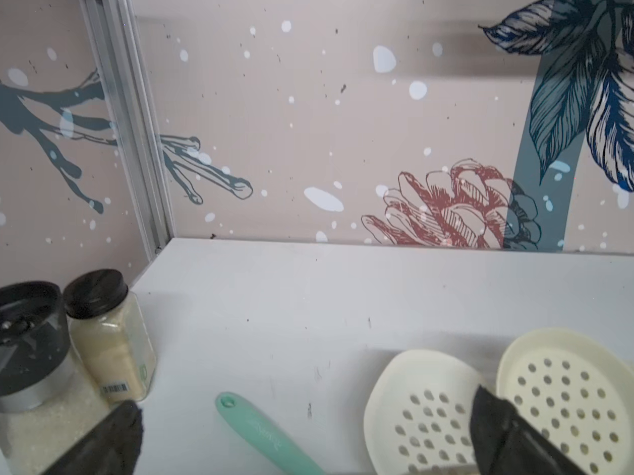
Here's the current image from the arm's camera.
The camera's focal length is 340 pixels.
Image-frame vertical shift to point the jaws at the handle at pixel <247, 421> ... down
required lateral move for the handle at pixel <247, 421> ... left
